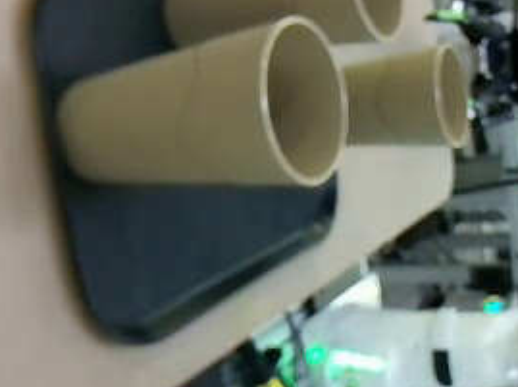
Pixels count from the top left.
What gripper opening do I need for the cup at x=237, y=108? Give it in m. No need to be exact. Answer in JSON. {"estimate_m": 0.07}
Is the cup at x=237, y=108 farther from the camera than the black tray at x=160, y=249, or is it the other way around? Answer in JSON. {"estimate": "black tray"}
